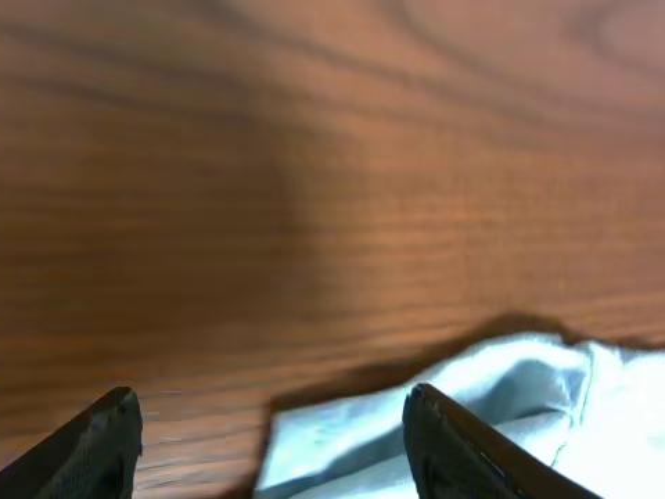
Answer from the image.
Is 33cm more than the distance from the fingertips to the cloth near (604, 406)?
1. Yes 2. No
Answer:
1
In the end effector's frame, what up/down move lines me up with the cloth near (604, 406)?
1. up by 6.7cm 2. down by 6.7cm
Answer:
2
